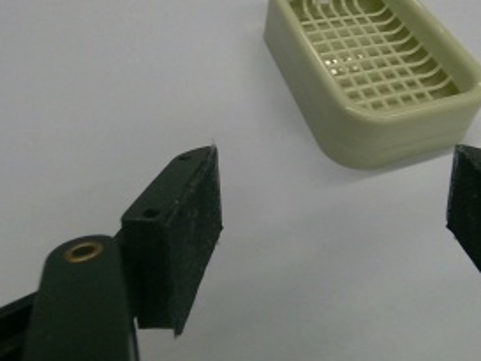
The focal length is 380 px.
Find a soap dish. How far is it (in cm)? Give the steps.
Position in the image: (376, 66)
Endpoints: (295, 98), (439, 24)
Size in pixels = sqrt((439 - 295)^2 + (98 - 24)^2) = 162 px
True size: about 9.1 cm
Distance = focal length * true size / size in pixels = 380 * 9.1 / 162 = 21.3 cm
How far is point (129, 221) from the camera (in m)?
0.068
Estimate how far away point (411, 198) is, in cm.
17.8
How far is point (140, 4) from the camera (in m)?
0.249
